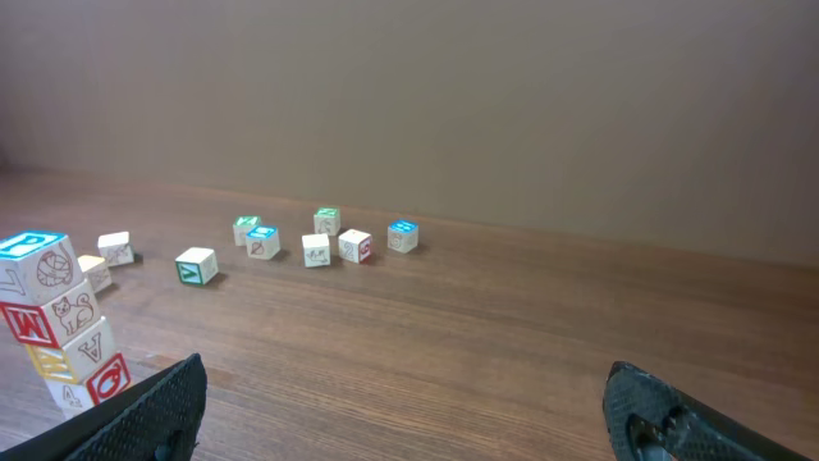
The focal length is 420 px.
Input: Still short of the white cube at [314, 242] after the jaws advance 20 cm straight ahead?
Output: Yes
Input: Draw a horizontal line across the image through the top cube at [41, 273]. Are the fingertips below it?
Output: Yes
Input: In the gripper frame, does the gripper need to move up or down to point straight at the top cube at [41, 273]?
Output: down
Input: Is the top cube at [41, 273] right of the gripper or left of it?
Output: left
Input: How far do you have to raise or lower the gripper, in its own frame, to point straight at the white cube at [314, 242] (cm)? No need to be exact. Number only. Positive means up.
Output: -15
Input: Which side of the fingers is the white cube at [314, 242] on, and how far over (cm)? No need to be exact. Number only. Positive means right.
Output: -11
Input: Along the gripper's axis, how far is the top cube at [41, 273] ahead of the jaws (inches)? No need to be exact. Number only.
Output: 5
